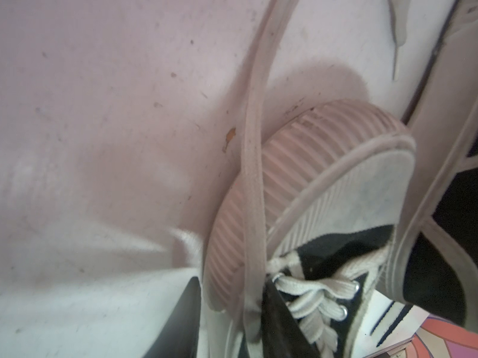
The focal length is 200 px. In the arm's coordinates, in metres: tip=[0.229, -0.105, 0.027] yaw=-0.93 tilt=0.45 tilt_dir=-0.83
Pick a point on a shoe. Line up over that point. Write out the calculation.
Shoe: at (448, 266)
Where the gripper would land: (227, 289)
Offset right in the picture ~ 0.110 m
Offset up in the picture ~ 0.002 m
Picture right, in the arm's axes = (cos(yaw), sin(yaw)) = (cos(-0.93), sin(-0.93)) = (0.598, -0.802)
Picture up, in the arm's axes = (-sin(yaw), cos(yaw)) = (0.802, 0.598)
Move = offset right * picture right + offset up * picture up = 0.110 * (0.598, -0.802) + 0.002 * (0.802, 0.598) = (0.067, -0.087) m
Target = tip + move = (0.229, -0.105) + (0.067, -0.087) = (0.296, -0.192) m
Distance to move = sqrt(0.067**2 + (-0.087)**2) = 0.110 m
Lined up already (within 0.02 m)? 0.110 >= 0.02, so no
